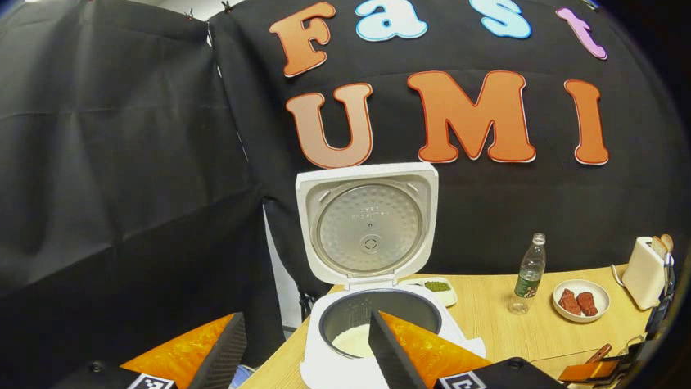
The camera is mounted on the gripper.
Between point (350, 290) and the opened cooker at pixel (363, 373), the one that lies farther from the camera is point (350, 290).
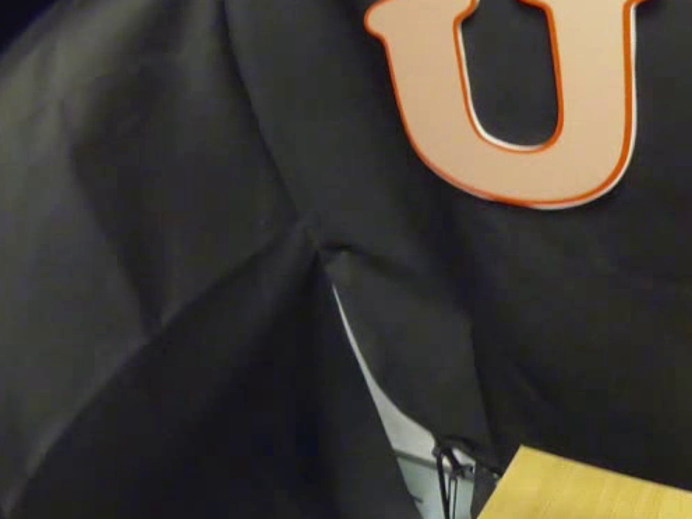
Between point (447, 416) and point (385, 431), the one that lies farther from the camera is point (385, 431).
